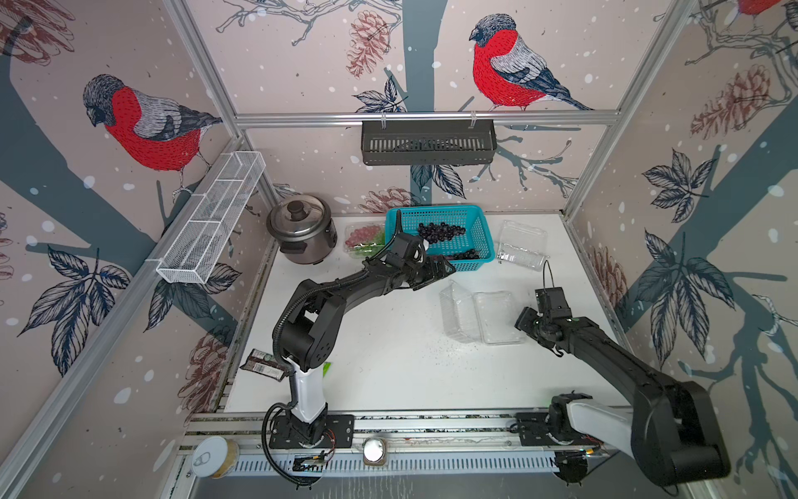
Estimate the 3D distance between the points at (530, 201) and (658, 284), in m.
0.532
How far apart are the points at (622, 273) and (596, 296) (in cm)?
10.7
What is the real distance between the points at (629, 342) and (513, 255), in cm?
44.0
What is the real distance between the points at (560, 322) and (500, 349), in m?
0.284
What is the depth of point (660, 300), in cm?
79.0
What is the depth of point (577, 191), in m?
1.177
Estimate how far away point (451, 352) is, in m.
0.881
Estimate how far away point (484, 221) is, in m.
1.074
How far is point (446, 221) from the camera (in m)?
1.153
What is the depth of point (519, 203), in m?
1.242
